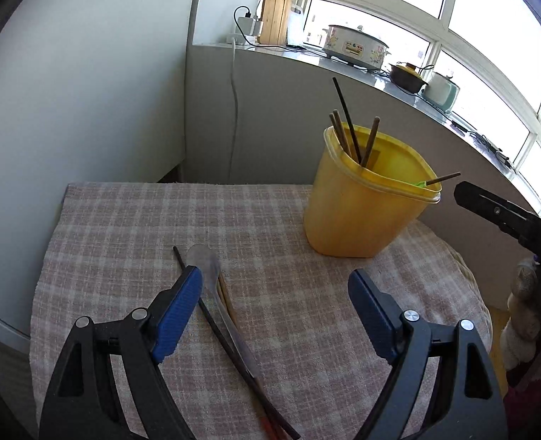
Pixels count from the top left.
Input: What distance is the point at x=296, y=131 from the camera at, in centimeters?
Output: 41.0
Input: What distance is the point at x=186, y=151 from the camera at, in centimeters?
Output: 55.3
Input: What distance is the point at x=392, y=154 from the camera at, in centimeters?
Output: 26.2
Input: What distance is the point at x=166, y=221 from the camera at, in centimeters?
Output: 26.3
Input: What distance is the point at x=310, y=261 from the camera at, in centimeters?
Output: 26.8
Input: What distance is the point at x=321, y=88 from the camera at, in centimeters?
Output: 33.6
